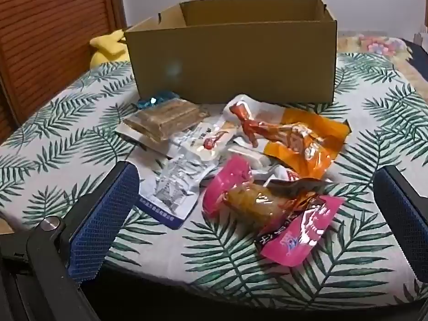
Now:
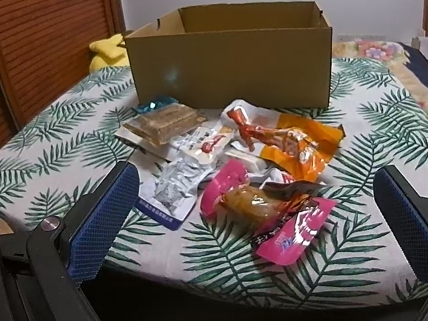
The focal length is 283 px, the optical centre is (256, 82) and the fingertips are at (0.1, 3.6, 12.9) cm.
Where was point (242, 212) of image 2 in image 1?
[246, 210]
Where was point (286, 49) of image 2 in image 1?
[290, 42]
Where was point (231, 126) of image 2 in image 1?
[234, 121]
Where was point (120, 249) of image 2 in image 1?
[119, 249]
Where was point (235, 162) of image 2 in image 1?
[238, 159]
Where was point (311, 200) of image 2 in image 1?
[317, 198]
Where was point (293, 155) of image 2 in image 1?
[298, 152]
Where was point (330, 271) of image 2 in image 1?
[337, 271]
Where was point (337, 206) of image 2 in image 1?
[343, 204]
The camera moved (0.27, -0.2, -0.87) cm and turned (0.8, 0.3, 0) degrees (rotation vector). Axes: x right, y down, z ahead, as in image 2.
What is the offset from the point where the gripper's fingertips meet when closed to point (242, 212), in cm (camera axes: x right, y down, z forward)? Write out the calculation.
Same point in image 1: (246, 210)
Lens distortion: too large to triangulate
Depth by eye ≈ 21.8 cm
Right of the camera ≈ -1.2 cm
Down from the camera ≈ 10.8 cm
From the fingertips = (right, down, depth) − fingertips = (-1.2, 10.8, 21.8) − (0.1, 3.6, 12.9) = (-1.3, 7.2, 8.9) cm
Between the fingers? no
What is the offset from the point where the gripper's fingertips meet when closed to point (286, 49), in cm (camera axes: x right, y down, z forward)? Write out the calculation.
Same point in image 1: (290, 42)
Lens distortion: small
Corrected for the turn = (290, 42) rotated by (-0.8, -0.3, 0) degrees = (288, 46)
Disparity in y = 46 − 49 = -3 px, too small to triangulate
Depth by eye ≈ 37.5 cm
Right of the camera = (x − centre x) × depth / focal length = (286 − 256) × 37.5 / 283 = 4.0 cm
Down from the camera = (y − centre y) × depth / focal length = (49 − 82) × 37.5 / 283 = -4.4 cm
From the fingertips = (right, down, depth) − fingertips = (4.0, -4.4, 37.5) − (0.1, 3.6, 12.9) = (3.9, -8.0, 24.6) cm
Between the fingers? no
